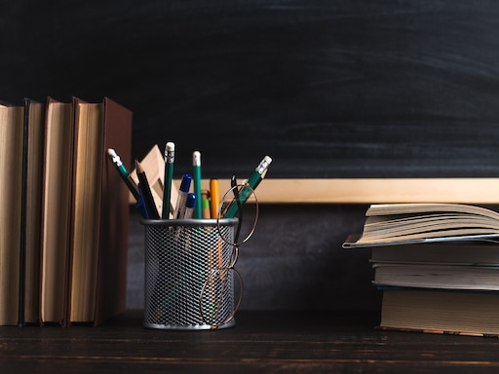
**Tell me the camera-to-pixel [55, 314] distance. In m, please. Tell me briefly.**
It's roughly 0.988 m from the lens.

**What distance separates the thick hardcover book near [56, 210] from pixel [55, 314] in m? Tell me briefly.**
Around 0.095 m.

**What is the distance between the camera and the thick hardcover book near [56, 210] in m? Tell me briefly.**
Around 0.995 m.

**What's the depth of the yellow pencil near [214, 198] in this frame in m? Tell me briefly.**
It's roughly 0.998 m from the lens.

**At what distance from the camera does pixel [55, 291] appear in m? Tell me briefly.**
Roughly 0.990 m.

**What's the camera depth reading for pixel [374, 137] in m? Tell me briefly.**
Roughly 1.101 m from the viewpoint.

